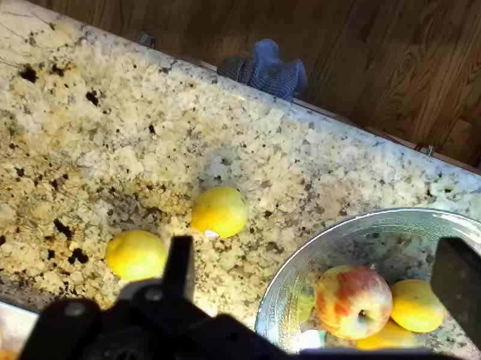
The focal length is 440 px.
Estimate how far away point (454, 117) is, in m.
1.347
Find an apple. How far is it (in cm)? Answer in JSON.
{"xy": [352, 291], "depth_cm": 46.3}
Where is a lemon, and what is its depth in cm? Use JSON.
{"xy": [221, 210], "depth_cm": 47.9}
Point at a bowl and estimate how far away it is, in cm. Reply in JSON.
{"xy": [384, 240], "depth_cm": 51.9}
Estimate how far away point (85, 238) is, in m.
0.569
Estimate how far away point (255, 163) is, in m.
0.514
